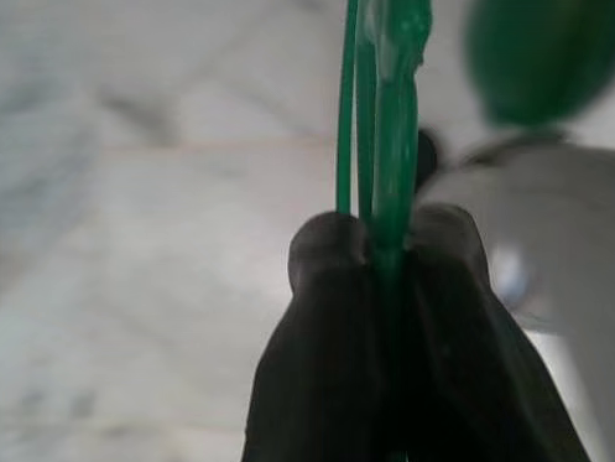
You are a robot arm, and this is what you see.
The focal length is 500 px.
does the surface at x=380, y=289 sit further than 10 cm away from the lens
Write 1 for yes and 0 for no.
0

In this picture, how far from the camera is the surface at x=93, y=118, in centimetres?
63.1 cm.

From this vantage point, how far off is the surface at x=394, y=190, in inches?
3.0 in.

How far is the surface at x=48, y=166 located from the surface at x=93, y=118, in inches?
3.6 in.

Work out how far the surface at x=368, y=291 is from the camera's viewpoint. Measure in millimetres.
68 mm.

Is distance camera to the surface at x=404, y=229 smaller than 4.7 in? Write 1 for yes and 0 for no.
1

